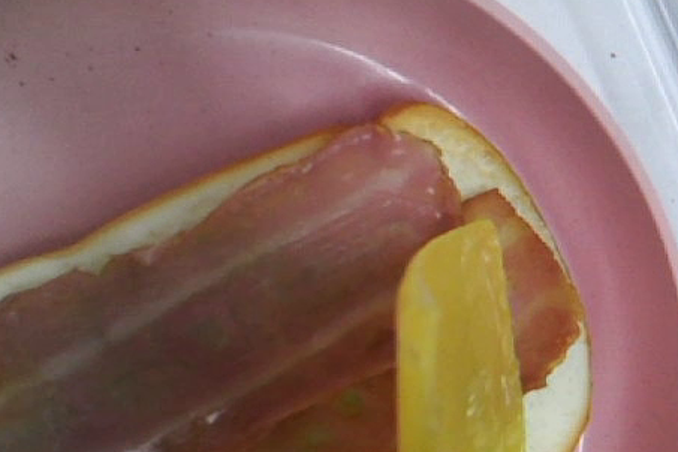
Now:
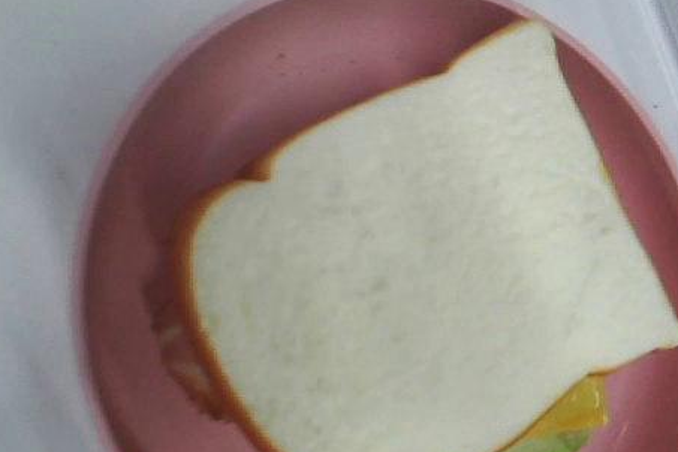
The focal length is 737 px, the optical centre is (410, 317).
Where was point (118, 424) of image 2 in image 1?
out of view
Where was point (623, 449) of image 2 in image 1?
out of view
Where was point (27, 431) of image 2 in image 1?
out of view
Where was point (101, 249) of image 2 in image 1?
out of view
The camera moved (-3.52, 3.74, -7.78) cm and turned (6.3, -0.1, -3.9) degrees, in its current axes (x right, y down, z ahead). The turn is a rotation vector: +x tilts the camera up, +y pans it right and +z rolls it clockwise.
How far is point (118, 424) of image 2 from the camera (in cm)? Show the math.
In image 1: out of view, so can't triangulate
Estimated depth ≈ 20.5 cm
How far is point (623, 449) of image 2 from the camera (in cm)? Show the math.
In image 1: out of view, so can't triangulate
Estimated depth ≈ 27.1 cm
